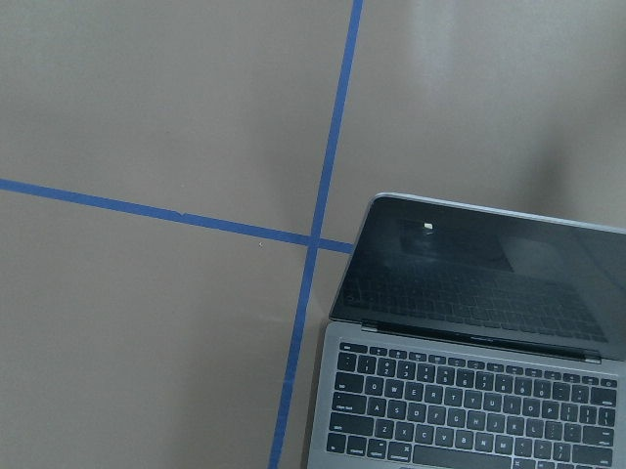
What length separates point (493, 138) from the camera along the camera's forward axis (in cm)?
46.9

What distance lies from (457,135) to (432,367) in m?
0.235

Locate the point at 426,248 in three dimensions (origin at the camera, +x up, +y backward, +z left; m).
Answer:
(-0.008, -0.302, -0.076)

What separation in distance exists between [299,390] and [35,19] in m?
0.460

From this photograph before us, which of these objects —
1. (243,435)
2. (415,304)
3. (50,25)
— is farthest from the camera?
(50,25)

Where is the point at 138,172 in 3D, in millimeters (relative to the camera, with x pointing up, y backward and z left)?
(64, -450, 173)

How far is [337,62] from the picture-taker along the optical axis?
471 millimetres

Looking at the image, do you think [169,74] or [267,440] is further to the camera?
[169,74]

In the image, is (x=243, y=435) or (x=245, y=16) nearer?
(x=243, y=435)

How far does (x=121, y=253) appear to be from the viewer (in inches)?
17.37

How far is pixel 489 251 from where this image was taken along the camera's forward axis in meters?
0.296

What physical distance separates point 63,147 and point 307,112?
0.246 metres

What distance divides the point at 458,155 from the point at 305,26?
8.17 inches

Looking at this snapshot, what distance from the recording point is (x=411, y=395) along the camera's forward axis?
0.430 metres

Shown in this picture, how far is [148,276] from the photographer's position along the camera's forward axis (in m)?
0.440

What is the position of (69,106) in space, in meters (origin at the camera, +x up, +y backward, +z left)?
(0.130, -0.454, 0.243)

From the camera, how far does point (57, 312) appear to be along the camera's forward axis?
43.3 cm

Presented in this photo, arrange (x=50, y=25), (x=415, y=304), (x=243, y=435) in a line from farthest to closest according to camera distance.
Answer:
1. (x=50, y=25)
2. (x=243, y=435)
3. (x=415, y=304)

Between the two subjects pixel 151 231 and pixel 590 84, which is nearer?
pixel 151 231

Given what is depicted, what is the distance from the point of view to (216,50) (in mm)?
466

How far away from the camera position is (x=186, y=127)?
1.499 feet

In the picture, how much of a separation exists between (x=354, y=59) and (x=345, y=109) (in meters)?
0.056

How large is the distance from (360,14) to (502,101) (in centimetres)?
17.4
